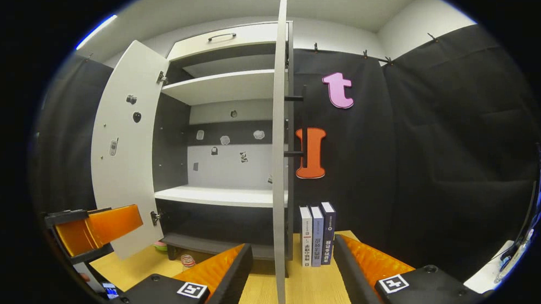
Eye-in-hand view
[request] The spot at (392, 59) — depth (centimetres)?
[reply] 91.8 cm.
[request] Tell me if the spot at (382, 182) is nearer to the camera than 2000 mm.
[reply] Yes.
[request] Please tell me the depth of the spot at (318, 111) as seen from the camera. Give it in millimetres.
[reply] 948 mm.
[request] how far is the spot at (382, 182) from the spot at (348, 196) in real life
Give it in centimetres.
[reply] 24.3 cm.
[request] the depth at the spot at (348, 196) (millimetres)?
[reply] 889 mm.
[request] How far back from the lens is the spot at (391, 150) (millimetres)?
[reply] 883 mm.
